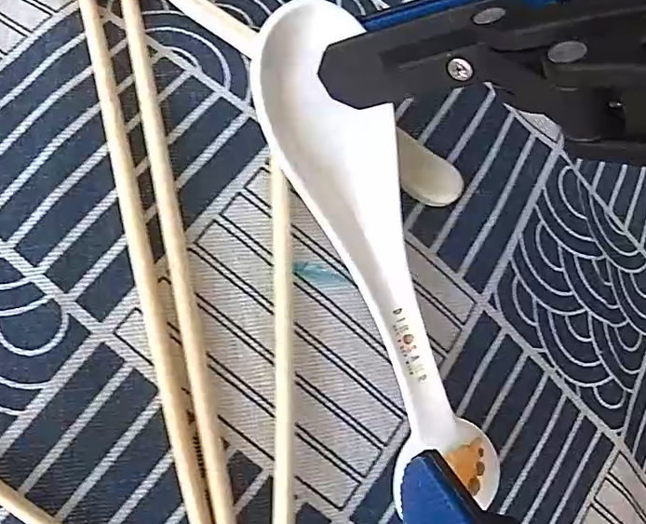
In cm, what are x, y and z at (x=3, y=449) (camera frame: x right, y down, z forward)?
(-7.1, 4.3, 11.1)

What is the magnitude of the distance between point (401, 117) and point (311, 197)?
0.058m

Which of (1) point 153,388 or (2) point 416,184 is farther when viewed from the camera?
(2) point 416,184

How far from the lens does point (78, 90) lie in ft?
0.464

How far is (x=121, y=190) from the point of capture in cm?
13.5

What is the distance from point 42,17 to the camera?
14.5cm

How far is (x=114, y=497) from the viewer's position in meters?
0.117

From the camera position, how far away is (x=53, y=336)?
4.80 inches

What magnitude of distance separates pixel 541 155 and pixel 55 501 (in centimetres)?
18.7

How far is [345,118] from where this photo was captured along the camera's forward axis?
14.3cm

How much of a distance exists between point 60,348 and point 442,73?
0.350 ft

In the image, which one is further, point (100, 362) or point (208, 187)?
point (208, 187)

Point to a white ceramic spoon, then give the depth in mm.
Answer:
(357,215), 141 mm

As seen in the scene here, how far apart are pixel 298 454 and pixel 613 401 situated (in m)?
0.116

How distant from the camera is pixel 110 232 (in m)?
0.134

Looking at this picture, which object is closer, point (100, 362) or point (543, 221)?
point (100, 362)

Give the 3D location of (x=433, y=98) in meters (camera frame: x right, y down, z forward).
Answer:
(0.038, -0.054, 0.184)

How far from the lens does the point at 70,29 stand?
147mm
